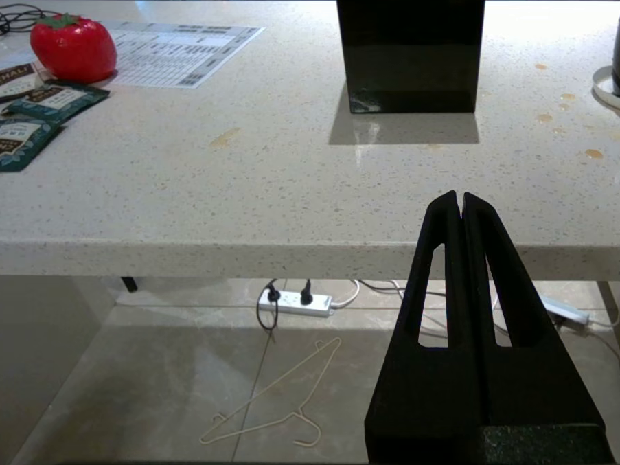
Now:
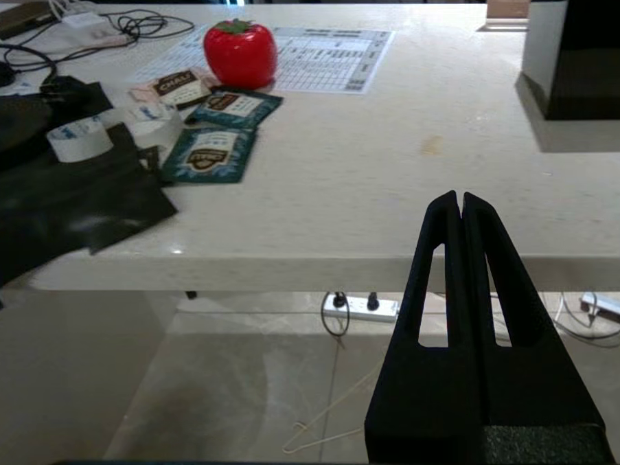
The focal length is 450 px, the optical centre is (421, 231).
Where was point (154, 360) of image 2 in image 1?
[86, 352]
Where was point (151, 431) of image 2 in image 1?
[74, 420]
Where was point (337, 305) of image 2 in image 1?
[271, 300]
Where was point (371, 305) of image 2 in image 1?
[305, 300]
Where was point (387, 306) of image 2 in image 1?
[320, 301]
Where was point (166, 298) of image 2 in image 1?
[103, 290]
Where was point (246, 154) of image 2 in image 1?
[43, 145]
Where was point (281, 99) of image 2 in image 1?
[108, 93]
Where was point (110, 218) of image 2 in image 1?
out of view
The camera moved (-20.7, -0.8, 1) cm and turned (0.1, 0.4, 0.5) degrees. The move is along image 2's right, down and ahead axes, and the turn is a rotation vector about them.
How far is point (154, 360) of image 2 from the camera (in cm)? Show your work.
In image 1: (86, 352)
Lens distortion: small
Corrected for the turn = (86, 352) rotated by (-0.1, -0.4, -0.5) degrees = (82, 356)
Shift in x = 82 - 154 = -72 px
Pixels from centre = 82 - 421 = -339 px
Depth = (focal length * move right - pixels from centre * move ahead) / shift = (450 * (-20.7) - (-339) * 1) / (-72) = (-9315 - (-339)) / (-72) = -8976 / (-72) = 124.7 cm
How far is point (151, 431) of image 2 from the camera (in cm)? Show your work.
In image 1: (74, 420)
Lens distortion: small
Corrected for the turn = (74, 420) rotated by (-0.1, -0.4, -0.5) degrees = (70, 425)
Shift in x = 70 - 151 = -81 px
Pixels from centre = 70 - 421 = -351 px
Depth = (focal length * move right - pixels from centre * move ahead) / shift = (450 * (-20.7) - (-351) * 1) / (-81) = (-9315 - (-351)) / (-81) = -8964 / (-81) = 110.7 cm
